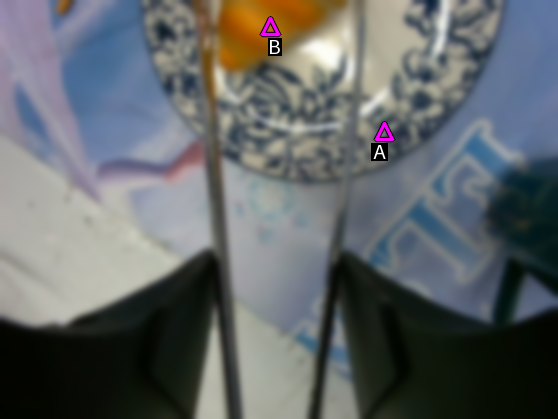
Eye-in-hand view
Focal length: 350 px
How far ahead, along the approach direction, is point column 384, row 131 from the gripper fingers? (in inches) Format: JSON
{"result_in": 4.1}
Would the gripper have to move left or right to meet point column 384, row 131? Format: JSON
{"result": "right"}
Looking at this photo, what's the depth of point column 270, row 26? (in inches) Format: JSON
{"result_in": 7.5}
